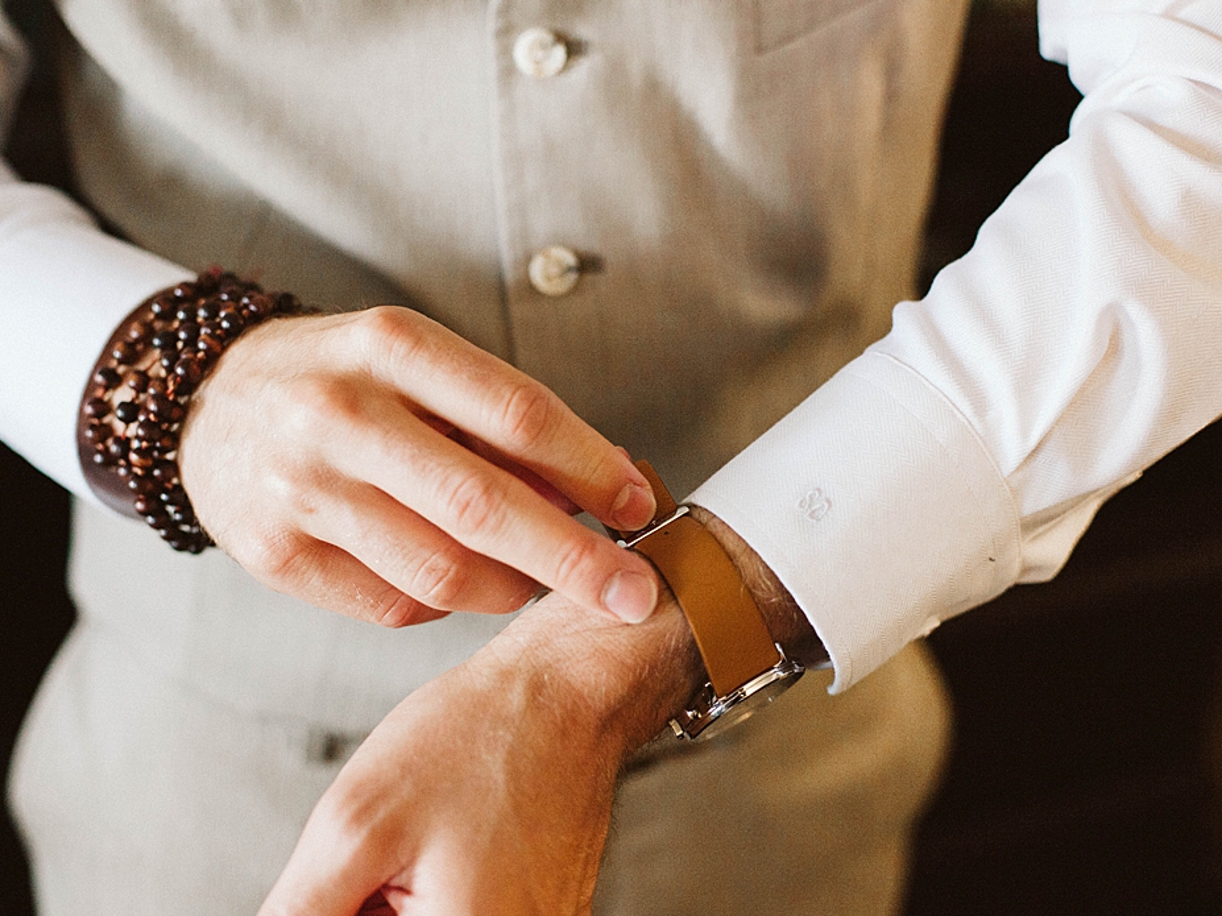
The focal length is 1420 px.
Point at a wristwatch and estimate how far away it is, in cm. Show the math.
Location: (713, 617)
Edges: (645, 460), (750, 715)
Size in the image = sqrt((750 - 645)**2 + (715 - 460)**2) = 276 px
True size ~ 7.8 cm
Depth = focal length * true size / size in the image = 1420 * 7.8 / 276 = 40.1 cm
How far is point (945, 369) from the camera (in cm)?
40.4
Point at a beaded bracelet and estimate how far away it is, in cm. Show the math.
Location: (162, 396)
Edges: (115, 508), (214, 268)
Size in the image = sqrt((214 - 115)**2 + (508 - 268)**2) = 260 px
True size ~ 7.9 cm
Depth = focal length * true size / size in the image = 1420 * 7.9 / 260 = 43.1 cm
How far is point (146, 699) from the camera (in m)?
0.536
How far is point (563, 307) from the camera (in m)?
0.478
